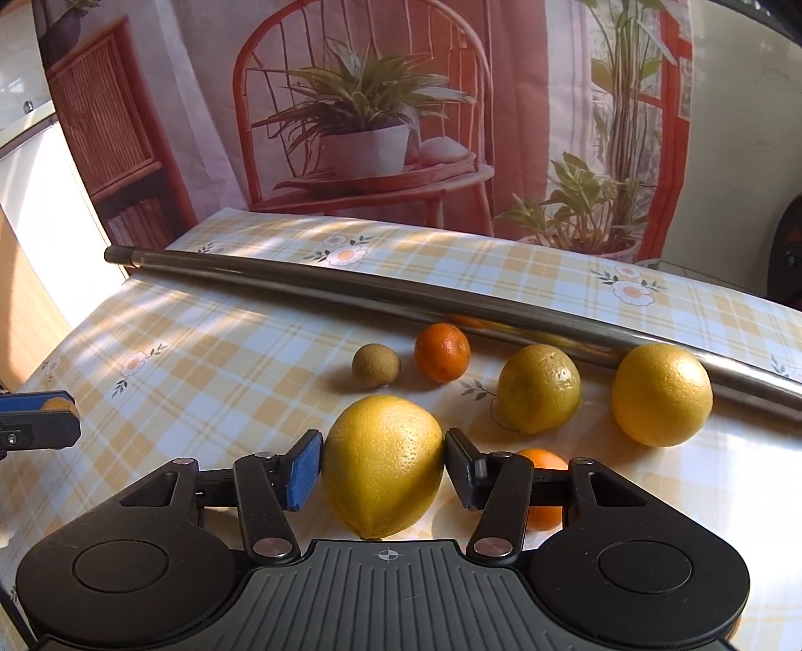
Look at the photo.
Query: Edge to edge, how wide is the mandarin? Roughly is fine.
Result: 3 centimeters
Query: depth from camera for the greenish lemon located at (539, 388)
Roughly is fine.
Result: 17 centimeters
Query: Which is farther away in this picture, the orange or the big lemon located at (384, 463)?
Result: the orange
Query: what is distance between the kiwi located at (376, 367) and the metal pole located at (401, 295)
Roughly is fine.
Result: 6 centimeters
